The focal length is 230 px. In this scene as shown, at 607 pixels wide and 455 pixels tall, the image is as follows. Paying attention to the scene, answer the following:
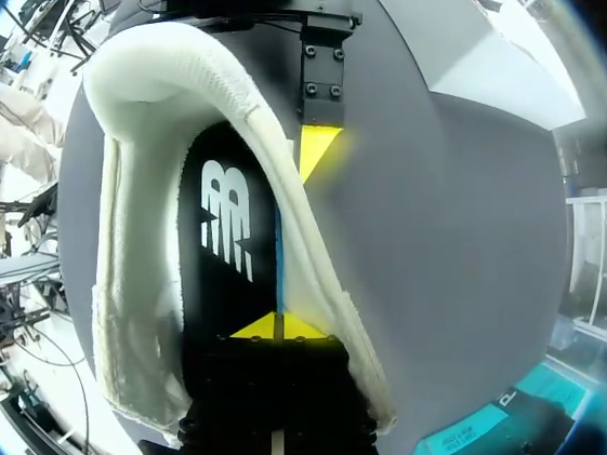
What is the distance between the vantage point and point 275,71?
0.486ft

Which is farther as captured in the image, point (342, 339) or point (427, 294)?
point (427, 294)

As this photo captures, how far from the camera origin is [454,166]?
0.510 feet

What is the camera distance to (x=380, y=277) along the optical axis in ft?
0.502

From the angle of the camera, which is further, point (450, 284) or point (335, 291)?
point (450, 284)

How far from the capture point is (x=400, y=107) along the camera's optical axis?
0.153m

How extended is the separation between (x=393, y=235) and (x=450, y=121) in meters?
0.119

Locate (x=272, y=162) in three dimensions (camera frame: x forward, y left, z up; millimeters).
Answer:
(72, 10, 21)

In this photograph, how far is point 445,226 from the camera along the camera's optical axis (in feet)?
0.509

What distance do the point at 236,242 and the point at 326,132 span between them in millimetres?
74

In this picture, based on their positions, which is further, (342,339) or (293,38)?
(293,38)

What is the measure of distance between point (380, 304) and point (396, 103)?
155mm

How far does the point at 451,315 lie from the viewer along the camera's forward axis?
6.17 inches

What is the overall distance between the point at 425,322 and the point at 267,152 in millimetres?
173

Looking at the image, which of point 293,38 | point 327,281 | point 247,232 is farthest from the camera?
point 293,38

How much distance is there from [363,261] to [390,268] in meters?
0.022

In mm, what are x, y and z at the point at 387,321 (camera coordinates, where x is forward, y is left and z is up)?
(154, -65, -70)

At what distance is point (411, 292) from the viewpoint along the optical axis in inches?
6.08

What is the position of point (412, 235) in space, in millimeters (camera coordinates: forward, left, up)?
(154, -80, -5)

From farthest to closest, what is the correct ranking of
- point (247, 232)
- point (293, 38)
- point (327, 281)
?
point (293, 38)
point (247, 232)
point (327, 281)

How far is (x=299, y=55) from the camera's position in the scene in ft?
0.489

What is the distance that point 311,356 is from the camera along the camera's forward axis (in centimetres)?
7.5

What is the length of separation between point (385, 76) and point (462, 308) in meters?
0.209
